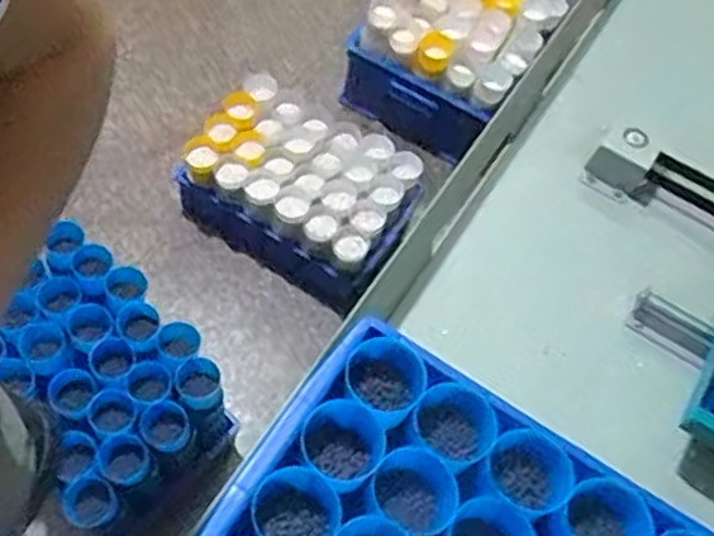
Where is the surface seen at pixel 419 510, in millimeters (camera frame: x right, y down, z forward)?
(47, 186, 615)

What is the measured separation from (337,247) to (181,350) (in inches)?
13.32

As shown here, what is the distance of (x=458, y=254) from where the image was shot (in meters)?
1.162

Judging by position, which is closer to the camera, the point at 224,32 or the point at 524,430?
the point at 524,430

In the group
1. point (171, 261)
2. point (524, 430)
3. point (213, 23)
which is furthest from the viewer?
point (213, 23)

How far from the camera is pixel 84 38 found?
0.379 meters

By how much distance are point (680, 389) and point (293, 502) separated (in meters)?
0.526

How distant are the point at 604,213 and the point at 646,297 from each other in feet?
0.470

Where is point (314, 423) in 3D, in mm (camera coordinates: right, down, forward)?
(-35, 124, 629)

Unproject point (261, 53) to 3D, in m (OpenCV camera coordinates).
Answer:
(-0.201, -0.449, 1.633)

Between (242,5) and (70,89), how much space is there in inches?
56.21

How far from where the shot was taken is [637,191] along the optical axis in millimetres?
909

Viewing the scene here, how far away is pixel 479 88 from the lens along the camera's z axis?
4.743 feet

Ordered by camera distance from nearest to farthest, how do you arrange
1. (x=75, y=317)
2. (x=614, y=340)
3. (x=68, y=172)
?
(x=68, y=172) < (x=614, y=340) < (x=75, y=317)

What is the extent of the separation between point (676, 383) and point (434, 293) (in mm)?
362

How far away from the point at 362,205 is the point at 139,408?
20.16 inches

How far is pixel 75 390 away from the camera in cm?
103.4

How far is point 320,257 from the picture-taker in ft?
4.317

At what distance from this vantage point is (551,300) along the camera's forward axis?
3.442ft

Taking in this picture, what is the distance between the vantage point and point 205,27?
165.3 cm

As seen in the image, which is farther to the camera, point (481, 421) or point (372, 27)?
point (372, 27)

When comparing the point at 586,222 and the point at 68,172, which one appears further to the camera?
the point at 586,222

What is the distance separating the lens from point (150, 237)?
1.433 metres
